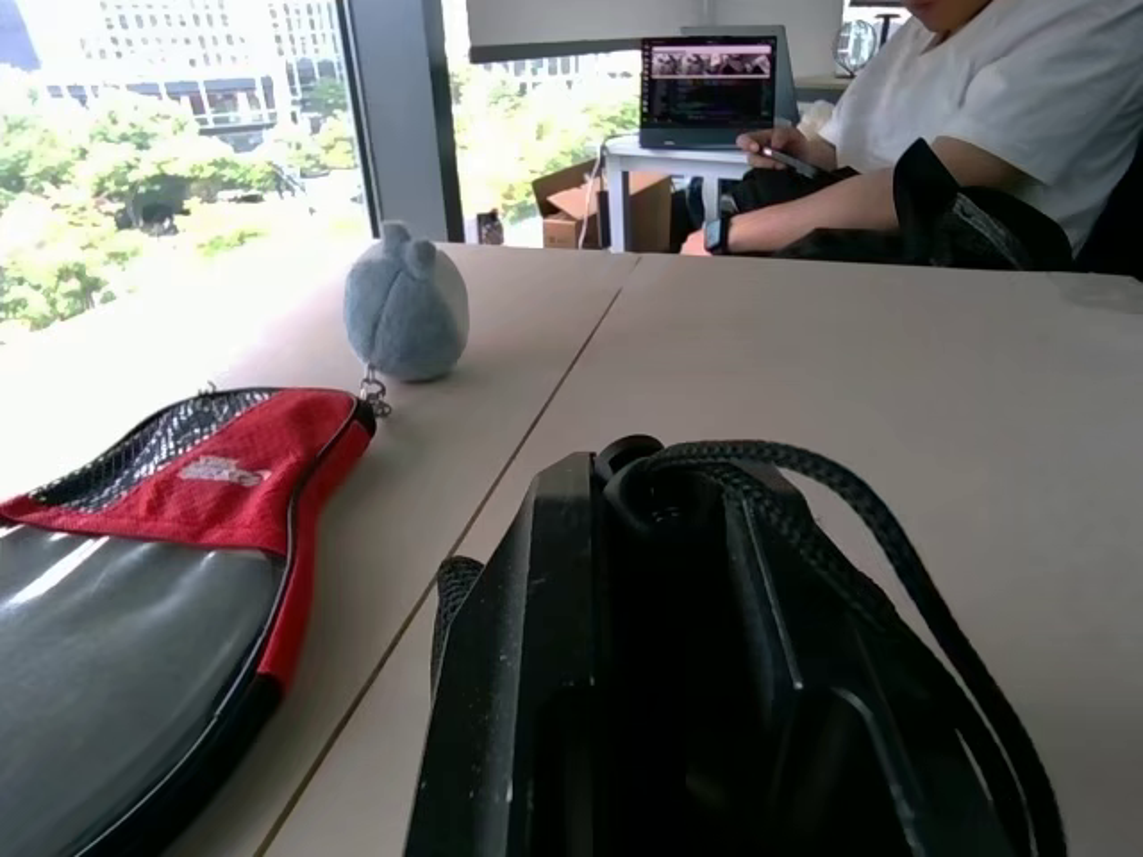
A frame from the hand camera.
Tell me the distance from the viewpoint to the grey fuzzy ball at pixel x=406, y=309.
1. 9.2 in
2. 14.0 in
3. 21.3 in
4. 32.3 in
2.
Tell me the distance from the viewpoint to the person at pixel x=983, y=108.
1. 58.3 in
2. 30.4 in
2.
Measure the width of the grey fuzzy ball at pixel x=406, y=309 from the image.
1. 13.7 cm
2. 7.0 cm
2.
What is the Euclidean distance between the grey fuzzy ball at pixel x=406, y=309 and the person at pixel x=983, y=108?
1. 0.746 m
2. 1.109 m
1.
